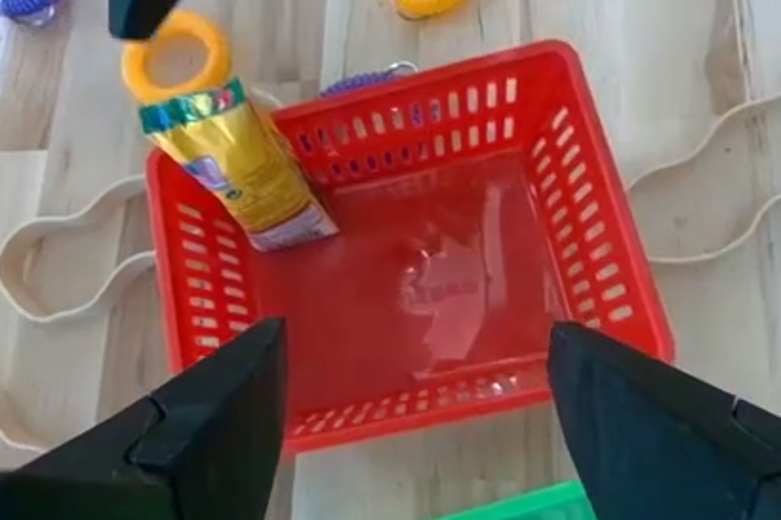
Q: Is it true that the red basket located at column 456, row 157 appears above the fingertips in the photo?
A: yes
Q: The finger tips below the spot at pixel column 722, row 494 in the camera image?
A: no
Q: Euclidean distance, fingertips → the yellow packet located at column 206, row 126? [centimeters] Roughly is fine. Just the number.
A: 12
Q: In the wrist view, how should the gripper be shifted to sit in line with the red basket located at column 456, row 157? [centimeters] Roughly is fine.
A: right 3, up 0
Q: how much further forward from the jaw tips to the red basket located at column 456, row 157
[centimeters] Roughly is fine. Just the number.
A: 15
